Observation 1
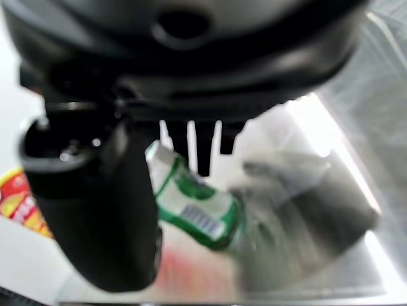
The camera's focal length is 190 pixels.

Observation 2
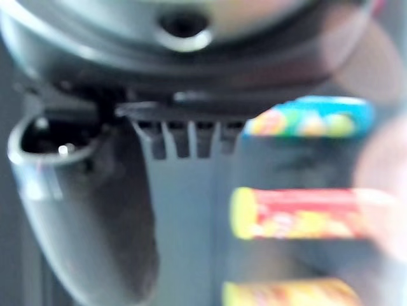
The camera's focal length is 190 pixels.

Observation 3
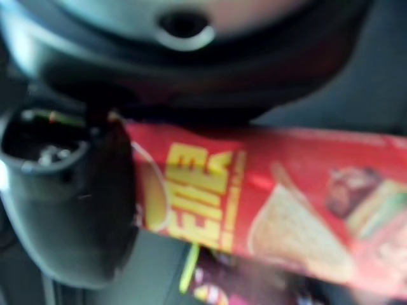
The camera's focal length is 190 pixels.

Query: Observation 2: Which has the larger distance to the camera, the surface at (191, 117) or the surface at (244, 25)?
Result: The surface at (191, 117)
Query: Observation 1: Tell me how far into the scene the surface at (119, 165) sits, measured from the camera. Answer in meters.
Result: Approx. 0.064m
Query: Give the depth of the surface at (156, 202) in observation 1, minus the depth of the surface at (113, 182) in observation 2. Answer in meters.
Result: 0.029m
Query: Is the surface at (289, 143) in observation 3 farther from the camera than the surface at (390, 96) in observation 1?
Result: No
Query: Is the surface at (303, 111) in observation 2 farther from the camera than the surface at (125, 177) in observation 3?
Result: Yes
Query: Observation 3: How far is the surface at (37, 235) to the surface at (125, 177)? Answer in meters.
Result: Approx. 0.040m
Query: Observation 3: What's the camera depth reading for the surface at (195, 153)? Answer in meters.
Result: Approx. 0.084m
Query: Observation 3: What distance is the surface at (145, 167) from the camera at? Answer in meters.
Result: Approx. 0.085m
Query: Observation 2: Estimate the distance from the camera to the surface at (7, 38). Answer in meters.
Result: Approx. 0.044m
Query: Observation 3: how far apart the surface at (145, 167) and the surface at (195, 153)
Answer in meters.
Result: Approx. 0.023m
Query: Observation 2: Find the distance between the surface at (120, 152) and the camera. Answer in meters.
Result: Approx. 0.063m
